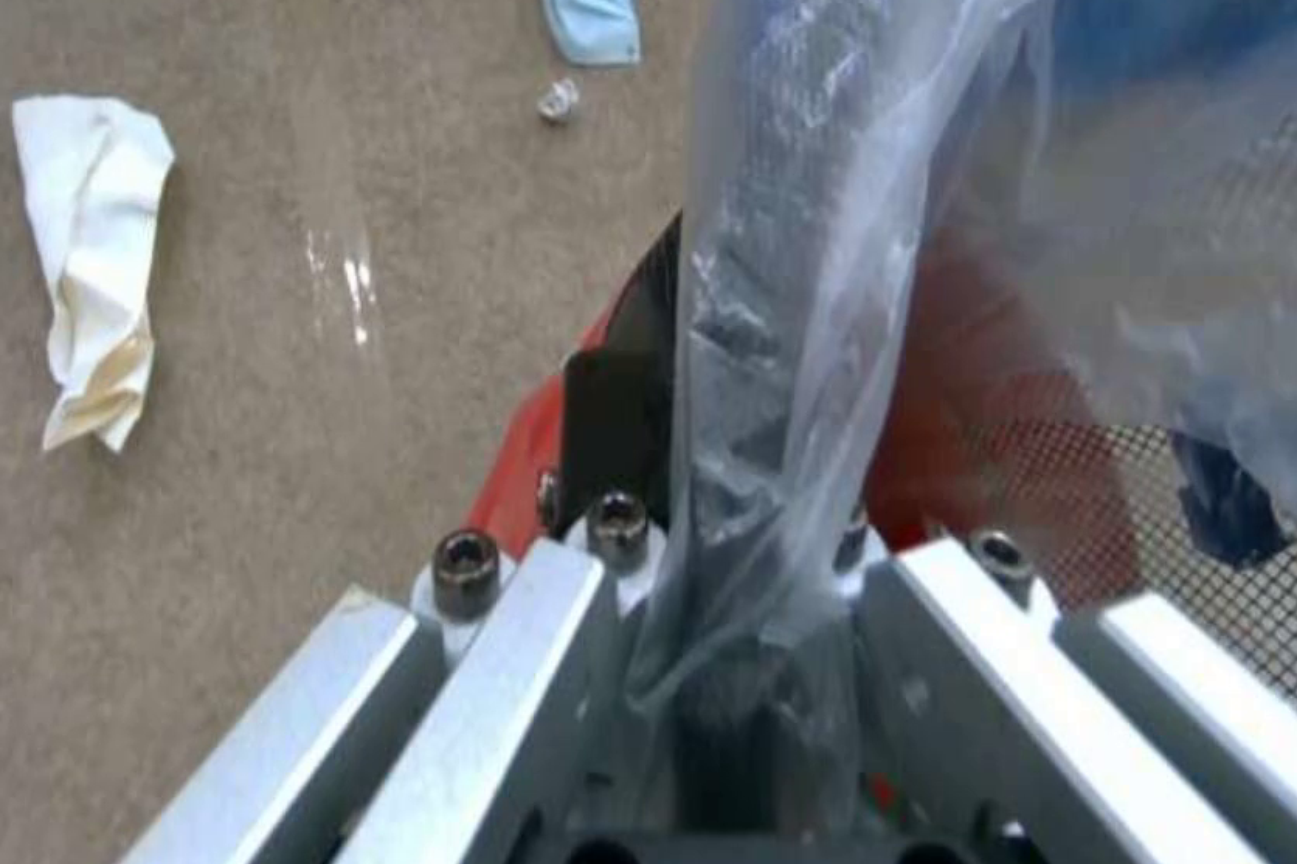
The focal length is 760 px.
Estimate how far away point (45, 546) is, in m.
0.42
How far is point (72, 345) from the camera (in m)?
0.46
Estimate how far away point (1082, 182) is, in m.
0.15
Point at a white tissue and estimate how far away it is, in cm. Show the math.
Position in the image: (93, 157)
Opposite edges: (89, 98), (122, 446)
Apparent size = sqrt((122 - 89)**2 + (446 - 98)**2) = 350 px
Physical size ~ 20.7 cm
Depth = focal length * physical size / apparent size = 760 * 20.7 / 350 = 44.9 cm
